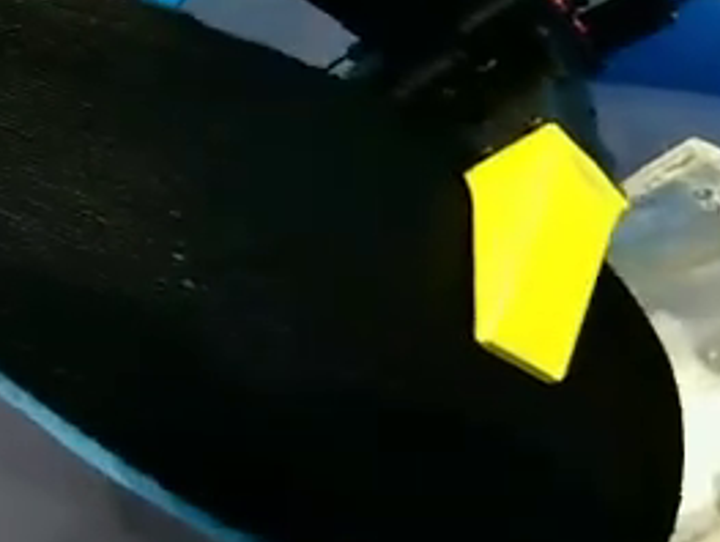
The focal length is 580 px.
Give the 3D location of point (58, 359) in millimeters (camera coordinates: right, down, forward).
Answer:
(-30, 7, 51)

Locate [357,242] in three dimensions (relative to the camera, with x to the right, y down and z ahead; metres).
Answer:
(0.000, -0.004, 0.083)

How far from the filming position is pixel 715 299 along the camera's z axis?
0.454 ft

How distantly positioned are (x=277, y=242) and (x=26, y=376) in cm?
3.6

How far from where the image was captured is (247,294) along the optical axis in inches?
2.68

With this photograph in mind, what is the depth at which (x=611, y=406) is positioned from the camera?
0.106 meters

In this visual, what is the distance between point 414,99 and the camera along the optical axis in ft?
0.503

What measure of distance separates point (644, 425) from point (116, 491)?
0.656ft

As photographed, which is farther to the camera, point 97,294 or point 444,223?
point 444,223

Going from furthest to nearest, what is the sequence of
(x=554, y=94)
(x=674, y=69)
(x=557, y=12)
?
(x=674, y=69), (x=557, y=12), (x=554, y=94)

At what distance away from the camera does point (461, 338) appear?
3.46 inches

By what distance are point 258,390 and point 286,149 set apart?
3.5 cm

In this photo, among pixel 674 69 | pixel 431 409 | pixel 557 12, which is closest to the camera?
pixel 431 409

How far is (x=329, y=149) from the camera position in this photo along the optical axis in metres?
0.087

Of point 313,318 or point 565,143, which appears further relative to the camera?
point 565,143

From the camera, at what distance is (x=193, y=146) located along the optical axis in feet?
0.235

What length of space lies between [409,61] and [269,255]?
0.348 feet

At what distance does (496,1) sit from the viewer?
0.430 feet

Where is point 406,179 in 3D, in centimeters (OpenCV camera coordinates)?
(0.7, -1.5, 9.5)

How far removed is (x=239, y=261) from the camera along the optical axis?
0.227 feet

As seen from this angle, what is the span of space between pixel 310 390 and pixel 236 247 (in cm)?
1.9

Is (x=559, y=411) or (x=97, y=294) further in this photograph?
(x=559, y=411)

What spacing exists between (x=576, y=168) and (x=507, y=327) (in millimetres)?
32
